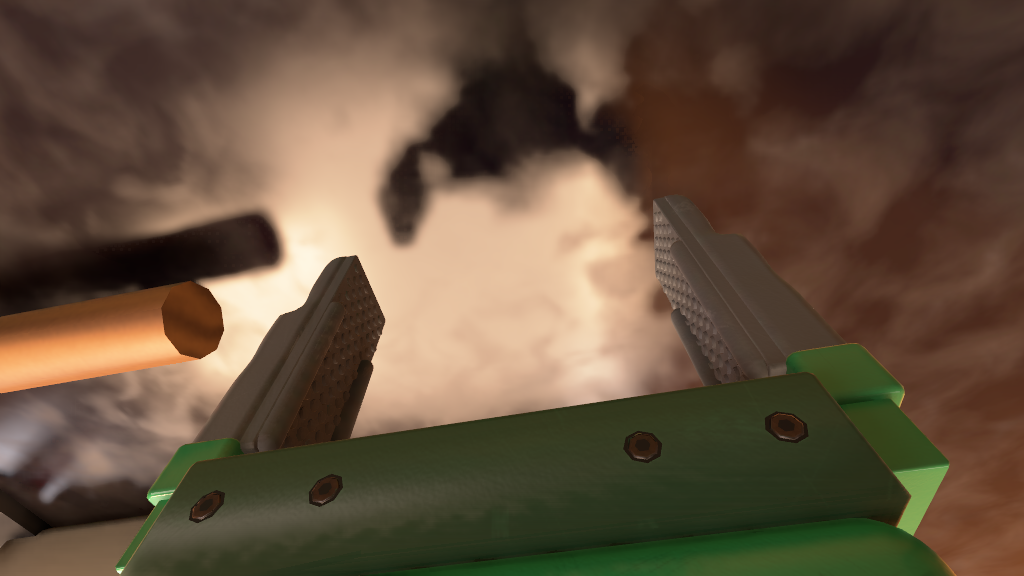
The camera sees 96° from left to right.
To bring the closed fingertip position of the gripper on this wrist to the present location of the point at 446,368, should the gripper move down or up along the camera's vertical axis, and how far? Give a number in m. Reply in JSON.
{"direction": "down", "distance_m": 0.046}

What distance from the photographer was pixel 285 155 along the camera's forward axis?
16.1cm

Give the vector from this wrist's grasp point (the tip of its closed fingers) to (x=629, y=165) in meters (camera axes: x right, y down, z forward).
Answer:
(0.043, -0.036, 0.012)

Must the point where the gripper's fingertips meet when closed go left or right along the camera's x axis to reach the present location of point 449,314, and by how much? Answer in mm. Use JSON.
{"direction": "left", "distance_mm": 26}

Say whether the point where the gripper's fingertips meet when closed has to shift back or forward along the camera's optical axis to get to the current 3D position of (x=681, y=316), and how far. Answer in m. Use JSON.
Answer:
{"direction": "back", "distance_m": 0.026}

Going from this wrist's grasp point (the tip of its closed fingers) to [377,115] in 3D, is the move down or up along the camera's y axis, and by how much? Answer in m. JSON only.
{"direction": "up", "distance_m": 0.050}

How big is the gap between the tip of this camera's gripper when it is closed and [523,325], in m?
0.06

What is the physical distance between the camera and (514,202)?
0.17 m

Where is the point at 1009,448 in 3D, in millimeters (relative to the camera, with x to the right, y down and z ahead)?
(277, 89, 256)

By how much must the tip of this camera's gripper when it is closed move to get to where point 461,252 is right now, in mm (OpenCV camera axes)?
(-19, -6, 30)

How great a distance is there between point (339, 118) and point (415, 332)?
3.67 inches

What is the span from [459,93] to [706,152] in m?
0.09

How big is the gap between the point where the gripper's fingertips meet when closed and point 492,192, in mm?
33

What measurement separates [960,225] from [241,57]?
267 mm

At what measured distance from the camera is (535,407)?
23.3 cm

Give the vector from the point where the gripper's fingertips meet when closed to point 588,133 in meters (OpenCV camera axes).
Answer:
(0.027, -0.045, 0.005)

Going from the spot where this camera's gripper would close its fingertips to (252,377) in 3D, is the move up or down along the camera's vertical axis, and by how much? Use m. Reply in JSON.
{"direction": "down", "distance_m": 0.028}

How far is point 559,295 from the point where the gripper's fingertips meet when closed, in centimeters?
4.9

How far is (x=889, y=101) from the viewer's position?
0.506 feet

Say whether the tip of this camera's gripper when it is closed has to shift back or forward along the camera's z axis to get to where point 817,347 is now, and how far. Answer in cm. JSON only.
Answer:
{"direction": "back", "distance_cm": 7.4}
